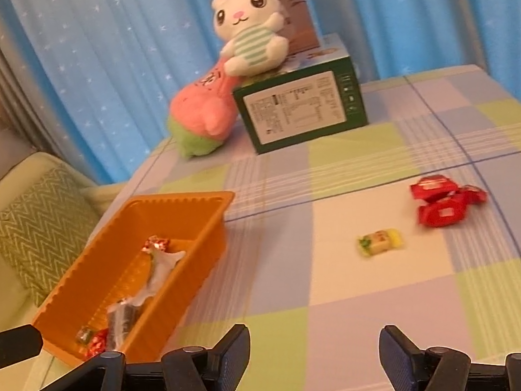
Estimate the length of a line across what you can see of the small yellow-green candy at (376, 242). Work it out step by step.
True size: about 4.9 cm
Edges: (358, 248), (401, 236)
Size in the image = sqrt((401 - 358)^2 + (248 - 236)^2) = 45 px
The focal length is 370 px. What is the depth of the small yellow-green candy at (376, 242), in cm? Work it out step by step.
Distance from the camera = focal length * true size / size in the image = 370 * 4.9 / 45 = 40.3 cm
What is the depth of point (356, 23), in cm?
72.1
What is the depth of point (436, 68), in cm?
75.1
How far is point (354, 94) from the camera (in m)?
0.580
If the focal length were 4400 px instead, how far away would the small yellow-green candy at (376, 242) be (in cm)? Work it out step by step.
Distance from the camera = focal length * true size / size in the image = 4400 * 4.9 / 45 = 479.1 cm
